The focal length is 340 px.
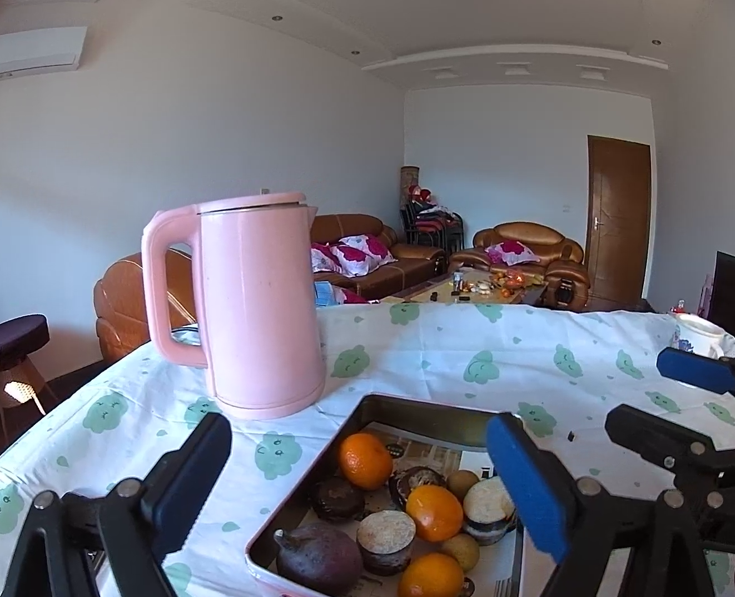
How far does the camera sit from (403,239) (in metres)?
4.439

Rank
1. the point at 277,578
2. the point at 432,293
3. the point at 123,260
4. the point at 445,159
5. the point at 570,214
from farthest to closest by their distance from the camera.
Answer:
the point at 445,159, the point at 570,214, the point at 432,293, the point at 123,260, the point at 277,578

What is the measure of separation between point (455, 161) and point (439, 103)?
3.014ft

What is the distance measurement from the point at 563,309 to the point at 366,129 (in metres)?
3.039

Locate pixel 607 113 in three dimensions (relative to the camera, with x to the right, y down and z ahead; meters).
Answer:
(3.003, -2.379, 2.982)

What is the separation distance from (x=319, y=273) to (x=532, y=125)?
11.270 ft

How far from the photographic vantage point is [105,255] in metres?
1.730

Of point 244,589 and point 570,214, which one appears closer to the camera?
point 244,589

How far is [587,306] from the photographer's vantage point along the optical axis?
3.532 metres

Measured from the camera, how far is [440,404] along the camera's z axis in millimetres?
282

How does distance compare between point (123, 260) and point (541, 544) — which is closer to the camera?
point (541, 544)

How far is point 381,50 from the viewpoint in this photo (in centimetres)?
315.4

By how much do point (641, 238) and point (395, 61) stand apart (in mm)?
3694

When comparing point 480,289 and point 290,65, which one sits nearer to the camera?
point 480,289

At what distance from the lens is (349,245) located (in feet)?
9.946

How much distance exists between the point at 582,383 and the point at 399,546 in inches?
13.98

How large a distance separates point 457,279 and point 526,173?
8.910 feet

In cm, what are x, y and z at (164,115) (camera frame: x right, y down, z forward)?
(-144.9, -136.1, 188.5)

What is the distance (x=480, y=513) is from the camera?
0.172 metres

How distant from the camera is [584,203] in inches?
136.99

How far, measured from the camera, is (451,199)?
4.429 metres

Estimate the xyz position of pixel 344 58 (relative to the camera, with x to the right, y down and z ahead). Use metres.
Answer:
(-0.246, -2.859, 3.299)

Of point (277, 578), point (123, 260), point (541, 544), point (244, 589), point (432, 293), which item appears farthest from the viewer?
point (432, 293)
